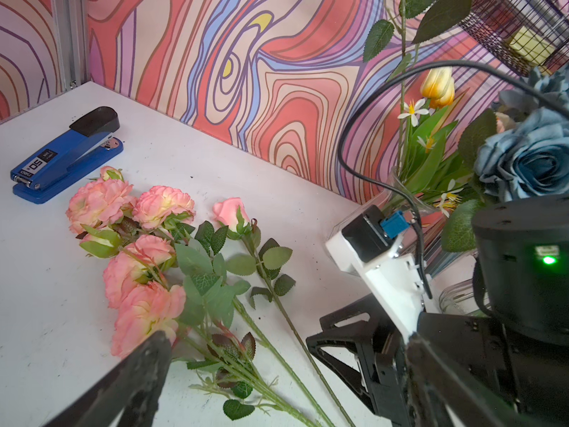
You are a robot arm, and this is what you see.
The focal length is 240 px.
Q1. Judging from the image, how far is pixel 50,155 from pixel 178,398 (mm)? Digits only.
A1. 292

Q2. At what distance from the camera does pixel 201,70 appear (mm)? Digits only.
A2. 488

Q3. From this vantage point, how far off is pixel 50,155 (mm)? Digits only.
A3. 278

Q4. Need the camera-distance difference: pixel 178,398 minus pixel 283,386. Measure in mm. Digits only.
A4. -47

